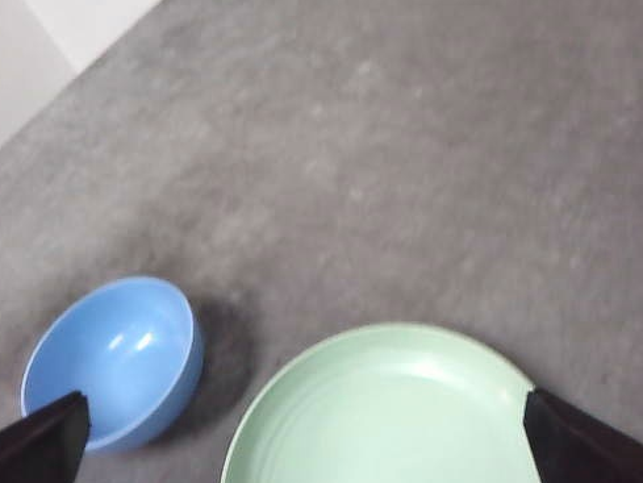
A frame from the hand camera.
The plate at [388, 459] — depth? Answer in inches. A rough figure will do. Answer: From the lens, the plate at [388, 459] is about 14 inches away.
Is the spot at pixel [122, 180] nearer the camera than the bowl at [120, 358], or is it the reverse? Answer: The nearer to the camera, of the spot at pixel [122, 180] and the bowl at [120, 358], is the bowl at [120, 358].
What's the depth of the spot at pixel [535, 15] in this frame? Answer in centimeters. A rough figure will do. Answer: The distance from the camera to the spot at pixel [535, 15] is 58 centimeters.
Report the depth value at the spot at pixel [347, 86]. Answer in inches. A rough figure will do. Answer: The spot at pixel [347, 86] sits 24 inches from the camera.
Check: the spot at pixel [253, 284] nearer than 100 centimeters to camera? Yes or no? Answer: Yes
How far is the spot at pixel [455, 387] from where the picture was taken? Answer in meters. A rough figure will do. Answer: Measured from the camera, the spot at pixel [455, 387] is 0.37 meters away.
